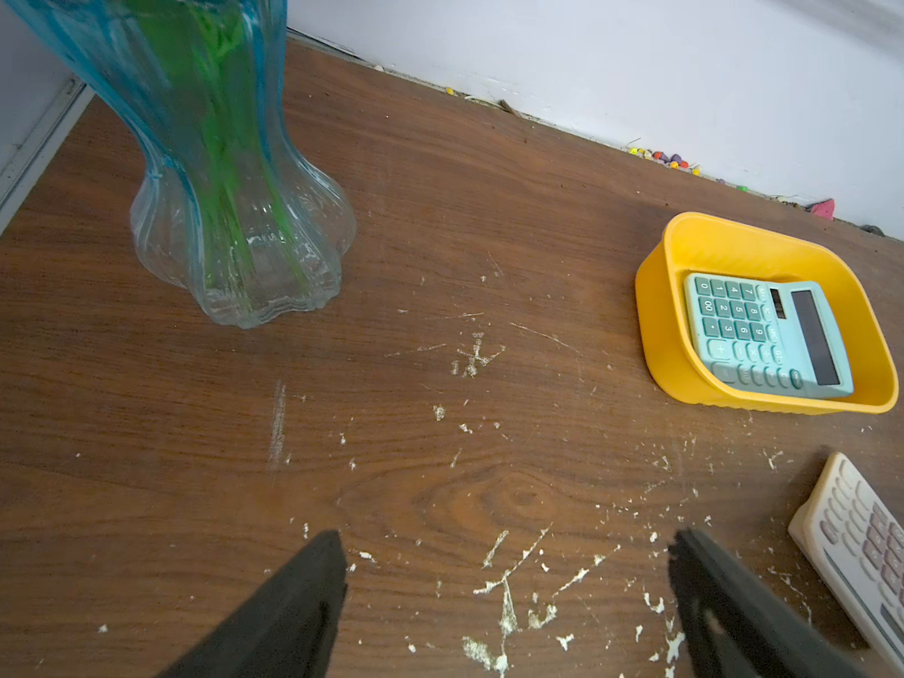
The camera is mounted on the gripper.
Q1. Move the end effector until it points at the vase @ (233, 234) — how far in each direction, sideways and vertical?
A1. Left by 13.7 cm / up by 4.3 cm.

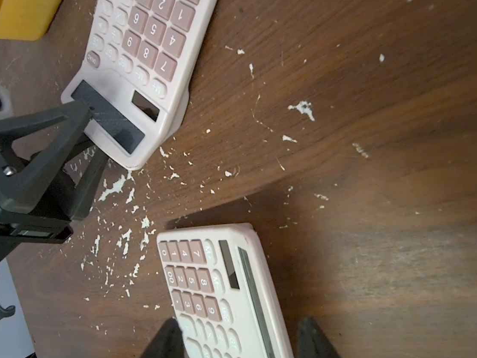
Q2. Move the end effector until it points at the pink calculator @ (149, 34) — how far in each direction, sideways and vertical?
A2. Left by 6.6 cm / up by 7.9 cm.

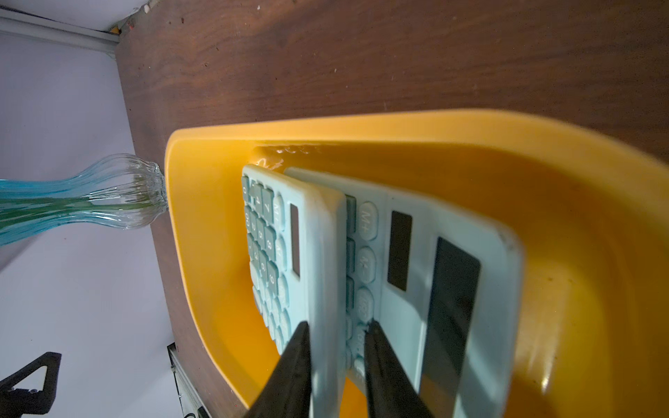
Q3. Move the end effector until it points at the storage box @ (361, 122) — how far in each direction, sideways and vertical?
A3. Right by 0.5 cm / up by 8.0 cm.

